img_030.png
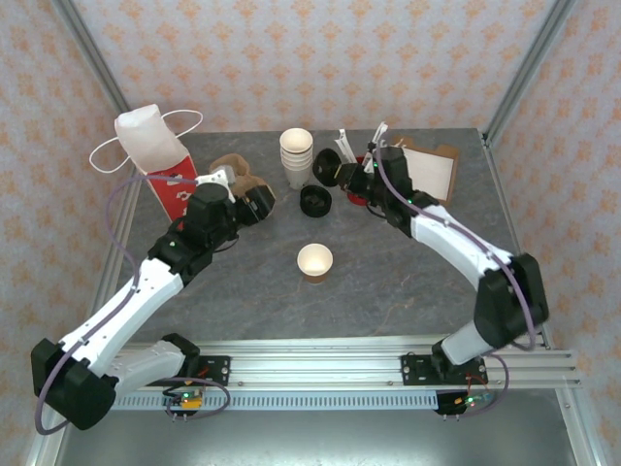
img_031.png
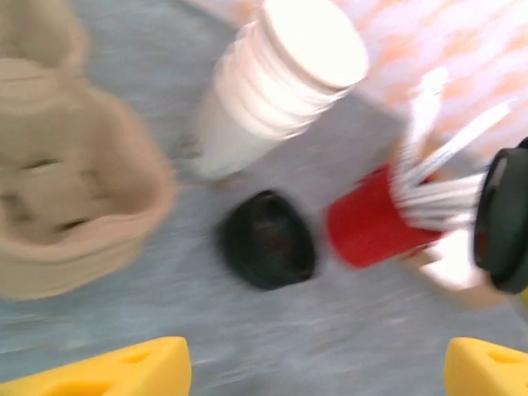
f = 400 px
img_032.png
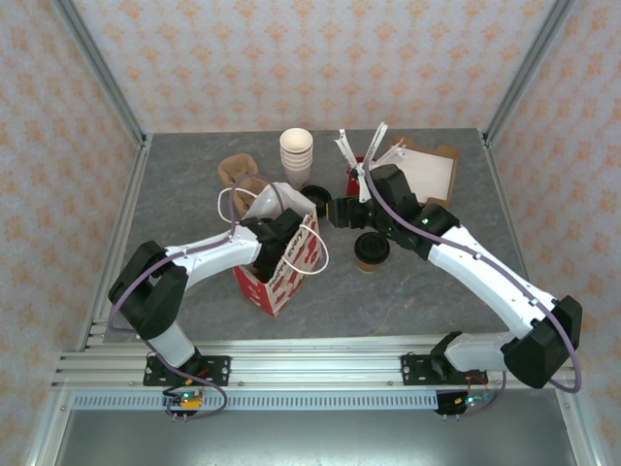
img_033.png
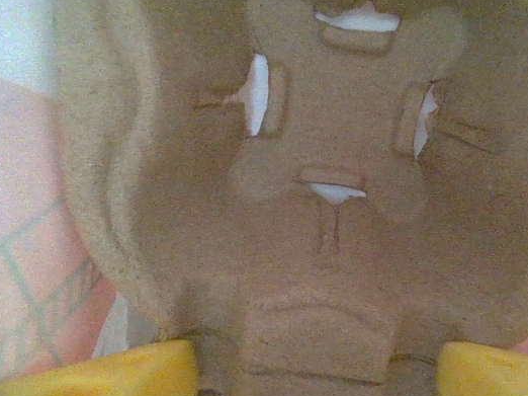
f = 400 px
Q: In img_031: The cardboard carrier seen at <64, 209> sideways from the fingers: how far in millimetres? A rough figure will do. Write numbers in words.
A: left: one hundred fifty-eight millimetres
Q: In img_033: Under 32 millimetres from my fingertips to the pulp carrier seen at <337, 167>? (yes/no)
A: no
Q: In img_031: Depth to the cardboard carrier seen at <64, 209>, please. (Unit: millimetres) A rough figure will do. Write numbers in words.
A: two hundred forty-six millimetres
